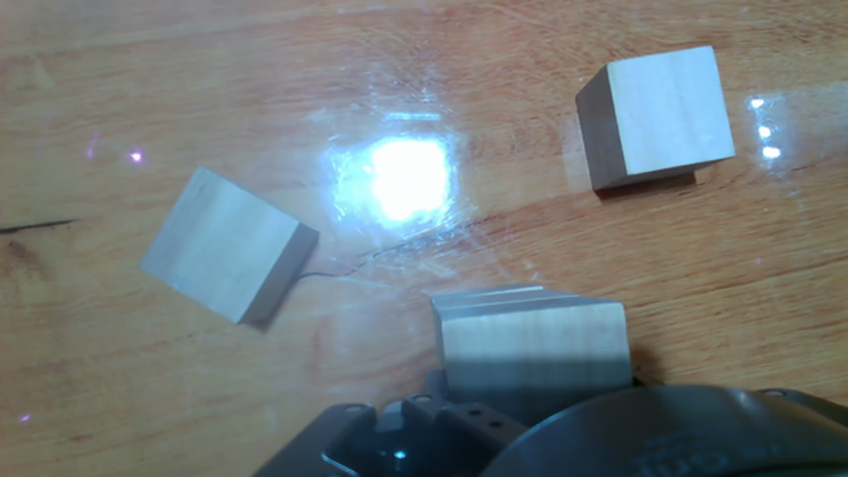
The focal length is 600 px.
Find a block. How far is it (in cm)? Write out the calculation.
Pixel: (231, 247)
Endpoints: (169, 215), (288, 285)
Size in pixels = √((288 − 169)² + (285 − 215)²) = 138 px
Physical size ≈ 7.5 cm
Distance from the camera = focal length × physical size ÷ size in pixels = 600 × 7.5 ÷ 138 = 32.6 cm
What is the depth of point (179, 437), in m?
0.355
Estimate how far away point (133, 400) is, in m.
0.356
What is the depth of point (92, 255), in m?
0.359
